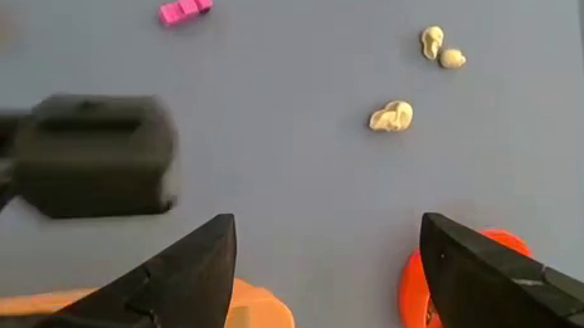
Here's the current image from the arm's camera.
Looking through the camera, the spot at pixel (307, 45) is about 28.9 centimeters away.
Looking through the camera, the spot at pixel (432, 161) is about 33.4 centimeters away.
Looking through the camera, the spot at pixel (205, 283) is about 7.6 centimeters away.
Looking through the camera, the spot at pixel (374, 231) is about 31.7 centimeters away.
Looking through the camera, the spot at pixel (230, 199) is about 27.4 centimeters away.
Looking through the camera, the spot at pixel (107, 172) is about 8.3 centimeters away.
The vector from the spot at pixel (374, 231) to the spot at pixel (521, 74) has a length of 20.4 centimeters.
